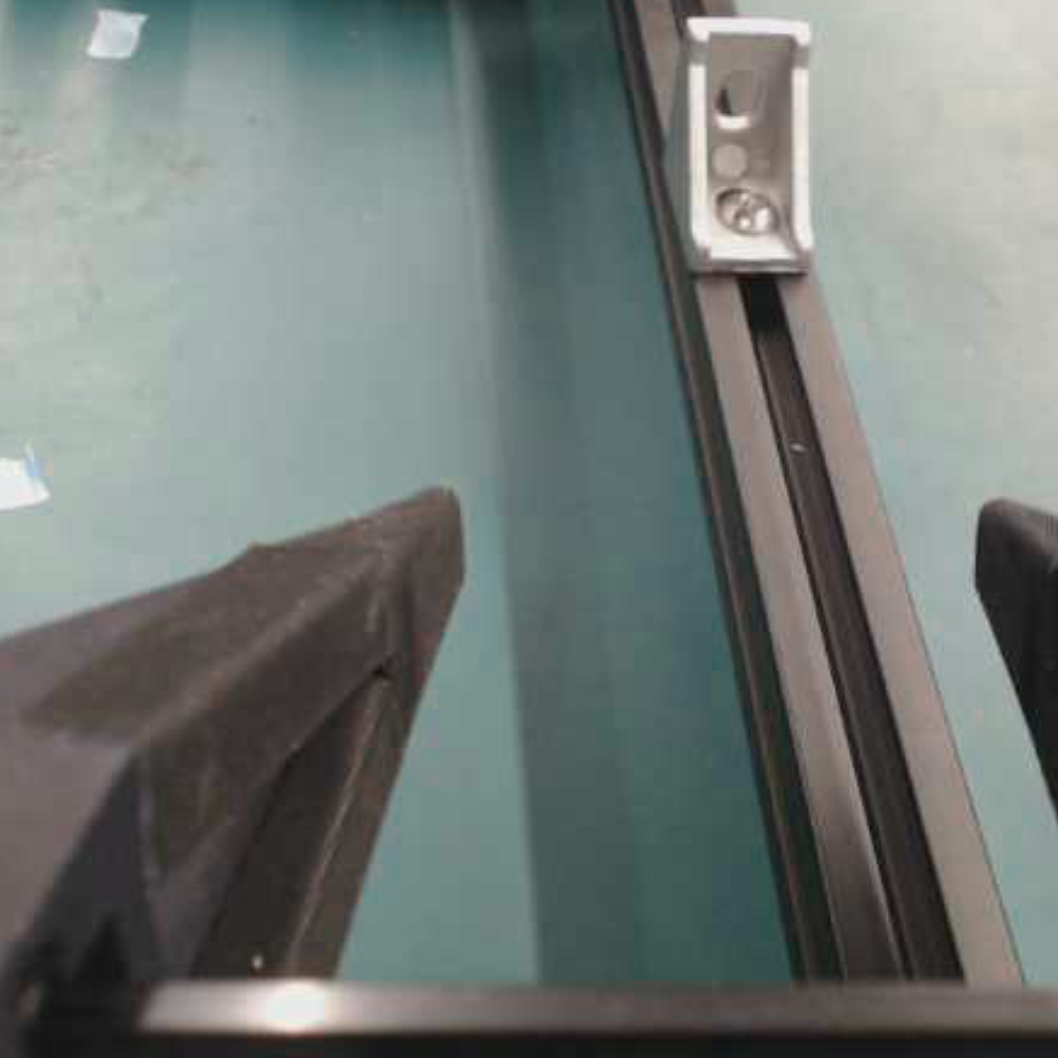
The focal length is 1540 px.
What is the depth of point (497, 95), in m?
0.32
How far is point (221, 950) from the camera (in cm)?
12.2
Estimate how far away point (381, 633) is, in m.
0.14
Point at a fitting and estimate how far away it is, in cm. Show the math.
Location: (744, 139)
Edges: (742, 17), (745, 269)
Apparent size = √((745 − 742)² + (269 − 17)²) = 252 px
Real size ≈ 3.8 cm
Depth = focal length × real size ÷ apparent size = 1540 × 3.8 ÷ 252 = 23.2 cm
